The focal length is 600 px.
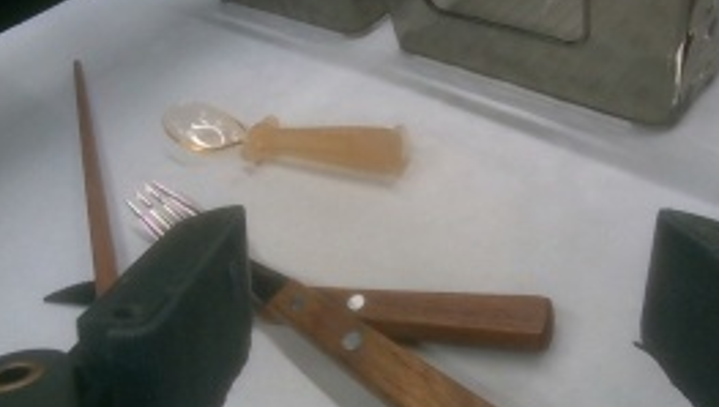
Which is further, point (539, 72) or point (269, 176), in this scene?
point (269, 176)

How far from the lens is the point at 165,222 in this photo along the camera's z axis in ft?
0.883

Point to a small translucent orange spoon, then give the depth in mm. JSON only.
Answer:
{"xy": [293, 140], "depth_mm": 273}

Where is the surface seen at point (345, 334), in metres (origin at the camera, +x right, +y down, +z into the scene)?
(-0.004, 0.038, 0.175)

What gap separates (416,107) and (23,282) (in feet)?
0.629

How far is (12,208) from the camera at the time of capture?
309 mm

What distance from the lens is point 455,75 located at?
289 millimetres

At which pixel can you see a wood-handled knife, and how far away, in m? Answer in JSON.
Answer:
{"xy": [403, 383], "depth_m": 0.157}

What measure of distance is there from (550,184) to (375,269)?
0.074 m

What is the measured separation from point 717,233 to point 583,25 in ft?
0.501

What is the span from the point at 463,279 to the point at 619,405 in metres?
0.064

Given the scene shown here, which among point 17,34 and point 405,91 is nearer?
point 405,91

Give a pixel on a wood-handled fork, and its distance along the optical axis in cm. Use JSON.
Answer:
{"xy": [430, 315], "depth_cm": 18.5}

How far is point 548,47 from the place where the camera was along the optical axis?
237 mm

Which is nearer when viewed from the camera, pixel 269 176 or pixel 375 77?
pixel 269 176

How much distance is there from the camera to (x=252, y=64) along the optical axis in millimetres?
350

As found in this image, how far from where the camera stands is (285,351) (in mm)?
204

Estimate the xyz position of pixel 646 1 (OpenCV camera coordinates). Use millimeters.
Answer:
(96, -68, 192)

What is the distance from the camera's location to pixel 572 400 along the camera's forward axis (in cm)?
16.5

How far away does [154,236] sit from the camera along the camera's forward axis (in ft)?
0.873
